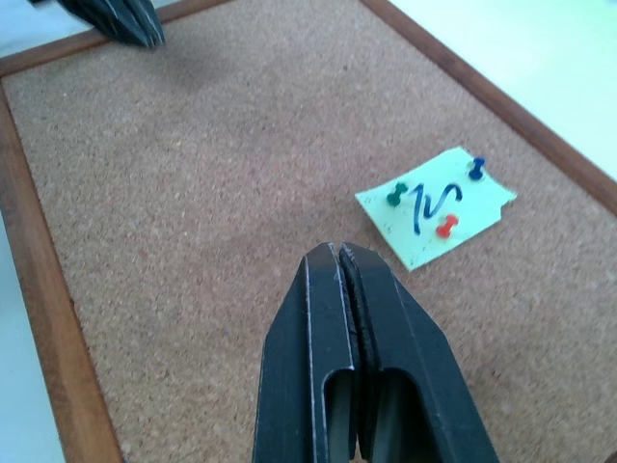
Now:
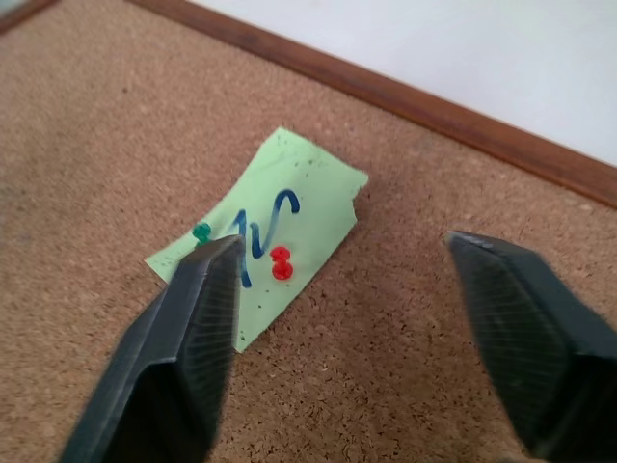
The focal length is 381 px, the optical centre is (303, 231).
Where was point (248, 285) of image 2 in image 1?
[418, 232]
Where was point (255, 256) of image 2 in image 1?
[425, 216]
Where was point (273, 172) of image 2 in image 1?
[447, 165]
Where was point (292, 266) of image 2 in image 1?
[450, 232]
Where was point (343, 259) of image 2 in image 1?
[484, 240]
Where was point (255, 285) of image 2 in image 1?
[423, 235]
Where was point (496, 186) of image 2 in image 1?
[605, 231]
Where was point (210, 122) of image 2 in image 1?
[407, 114]
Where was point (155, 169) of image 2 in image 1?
[362, 134]
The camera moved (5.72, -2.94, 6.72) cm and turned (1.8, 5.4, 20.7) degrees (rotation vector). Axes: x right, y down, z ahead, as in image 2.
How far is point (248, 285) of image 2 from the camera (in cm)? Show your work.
Match in image 1: (418, 232)
Lens distortion: small
Corrected for the turn = (418, 232) rotated by (-1.8, -5.4, -20.7) degrees = (376, 210)
Disparity in x = 376 - 248 = 128 px
Pixels from centre = 376 - 303 = 73 px
Depth = (focal length * move right - pixels from centre * move ahead) / disparity = (381 * 5.72 - 73 * 6.72) / 128 = (2179.32 - 490.56) / 128 = 1688.76 / 128 = 13.2 cm
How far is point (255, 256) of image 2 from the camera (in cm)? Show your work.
Match in image 1: (425, 216)
Lens distortion: small
Corrected for the turn = (425, 216) rotated by (-1.8, -5.4, -20.7) degrees = (376, 193)
Disparity in x = 376 - 255 = 121 px
Pixels from centre = 376 - 303 = 73 px
Depth = (focal length * move right - pixels from centre * move ahead) / disparity = (381 * 5.72 - 73 * 6.72) / 121 = (2179.32 - 490.56) / 121 = 1688.76 / 121 = 14.0 cm
